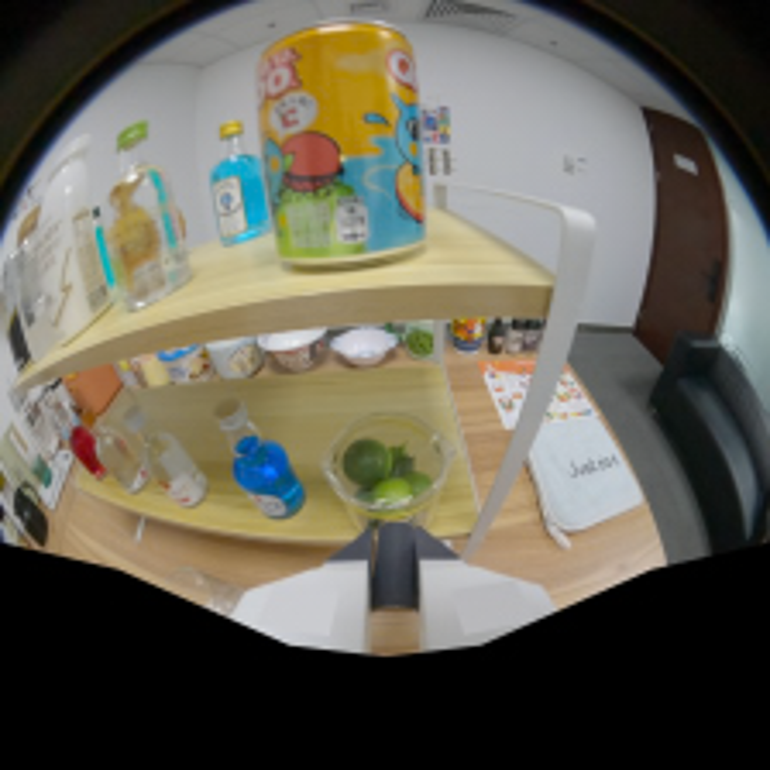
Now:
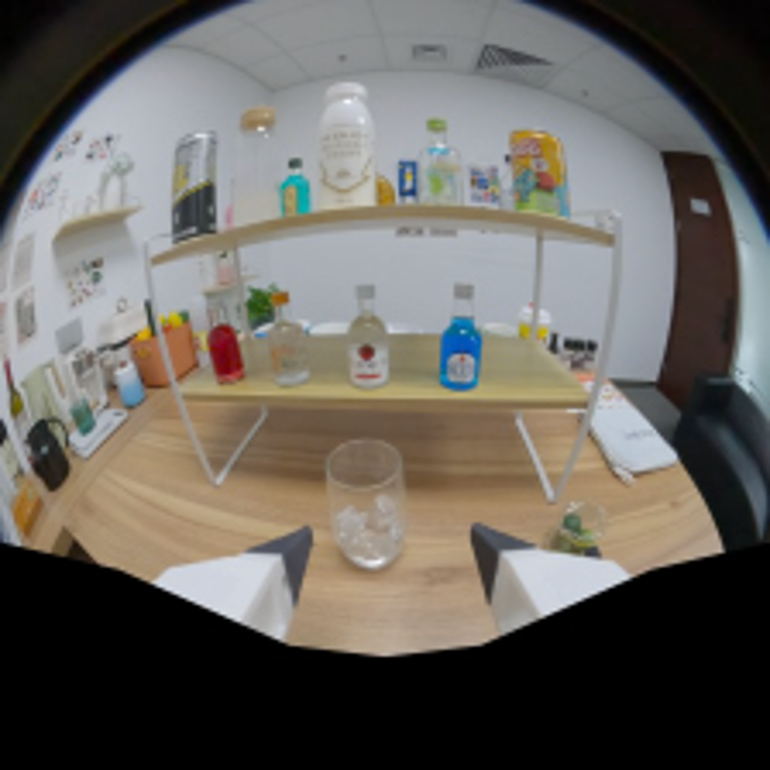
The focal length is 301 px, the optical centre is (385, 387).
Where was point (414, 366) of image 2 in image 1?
hidden
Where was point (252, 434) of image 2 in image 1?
hidden
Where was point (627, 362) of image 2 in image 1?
[599, 307]
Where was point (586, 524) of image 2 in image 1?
hidden
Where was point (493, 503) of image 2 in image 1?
hidden
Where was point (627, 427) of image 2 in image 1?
[579, 455]
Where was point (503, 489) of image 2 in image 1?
hidden
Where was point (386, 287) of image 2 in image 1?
hidden
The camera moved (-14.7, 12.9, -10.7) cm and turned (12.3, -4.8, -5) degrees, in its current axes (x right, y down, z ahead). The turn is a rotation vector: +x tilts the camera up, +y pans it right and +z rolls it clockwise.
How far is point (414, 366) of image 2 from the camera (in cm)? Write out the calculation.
Match in image 1: hidden, so can't triangulate
Depth by eye ≈ 34.3 cm
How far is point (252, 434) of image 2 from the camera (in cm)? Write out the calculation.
Match in image 1: hidden, so can't triangulate
Depth by eye ≈ 49.1 cm
